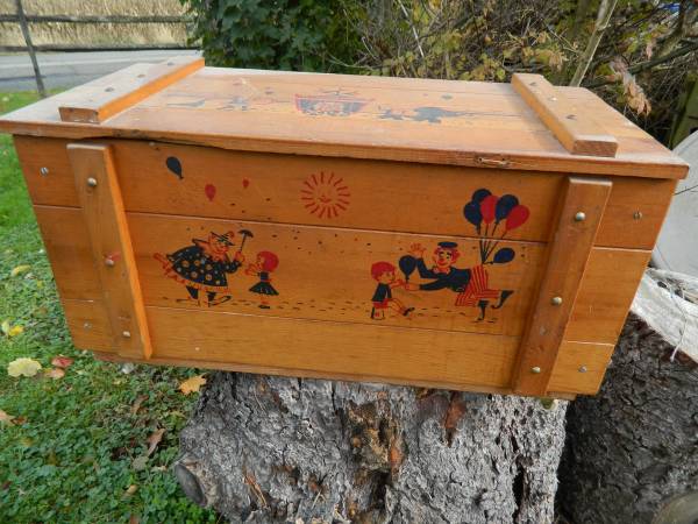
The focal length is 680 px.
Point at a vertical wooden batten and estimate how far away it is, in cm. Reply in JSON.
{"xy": [112, 247], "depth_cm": 83.1}
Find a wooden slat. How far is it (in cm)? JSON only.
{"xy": [360, 178], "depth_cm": 77.9}
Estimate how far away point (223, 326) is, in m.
0.90
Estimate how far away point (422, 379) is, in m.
0.92
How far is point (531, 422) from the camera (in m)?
1.10
